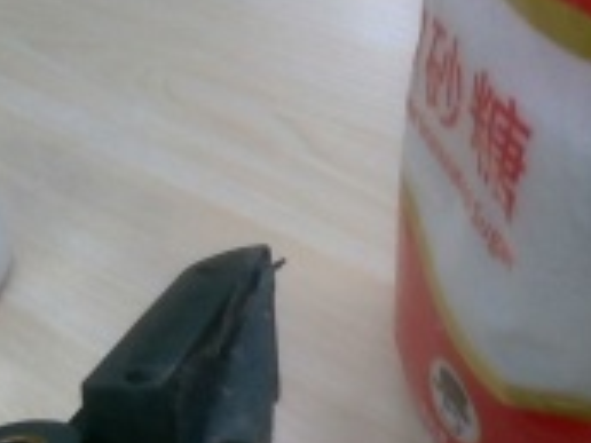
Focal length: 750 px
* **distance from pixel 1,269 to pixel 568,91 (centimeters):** 21.3
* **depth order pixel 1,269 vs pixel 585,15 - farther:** pixel 1,269
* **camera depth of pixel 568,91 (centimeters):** 11.0
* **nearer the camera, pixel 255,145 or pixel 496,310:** pixel 496,310
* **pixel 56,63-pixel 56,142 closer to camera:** pixel 56,142
